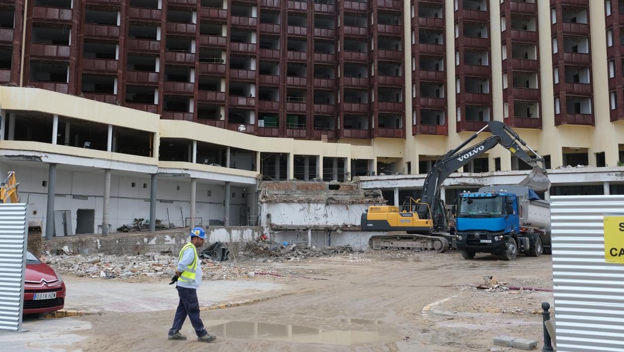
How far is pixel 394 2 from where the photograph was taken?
188 ft

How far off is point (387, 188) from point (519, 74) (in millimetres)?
18001

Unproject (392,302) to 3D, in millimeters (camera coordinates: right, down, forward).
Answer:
(2207, 3481, 13453)

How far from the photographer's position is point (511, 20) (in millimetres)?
50406

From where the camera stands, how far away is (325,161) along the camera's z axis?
56.1 meters

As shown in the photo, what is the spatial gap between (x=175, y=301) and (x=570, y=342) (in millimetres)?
9906

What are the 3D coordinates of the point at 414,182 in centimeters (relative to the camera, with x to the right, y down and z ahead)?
(1003, 62, 4816)

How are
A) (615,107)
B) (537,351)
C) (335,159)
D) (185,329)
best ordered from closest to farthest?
(537,351) < (185,329) < (615,107) < (335,159)

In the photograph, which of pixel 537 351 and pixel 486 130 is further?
pixel 486 130

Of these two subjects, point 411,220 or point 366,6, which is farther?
point 366,6

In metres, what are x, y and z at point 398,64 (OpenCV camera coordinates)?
(10.13, -13.08, 57.41)

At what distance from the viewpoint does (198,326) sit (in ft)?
27.9

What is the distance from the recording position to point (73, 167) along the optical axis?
104 ft

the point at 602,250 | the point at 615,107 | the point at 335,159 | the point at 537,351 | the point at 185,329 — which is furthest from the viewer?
the point at 335,159

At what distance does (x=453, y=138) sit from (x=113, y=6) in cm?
3666

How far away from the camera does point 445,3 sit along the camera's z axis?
54.4 meters

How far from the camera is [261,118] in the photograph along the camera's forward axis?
59094 millimetres

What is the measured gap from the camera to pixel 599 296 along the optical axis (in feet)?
19.8

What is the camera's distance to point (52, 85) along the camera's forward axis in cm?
4328

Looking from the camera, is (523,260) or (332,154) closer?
(523,260)

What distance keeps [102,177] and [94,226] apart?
366 centimetres

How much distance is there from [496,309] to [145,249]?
24290 mm

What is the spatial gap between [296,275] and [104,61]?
35.3 metres
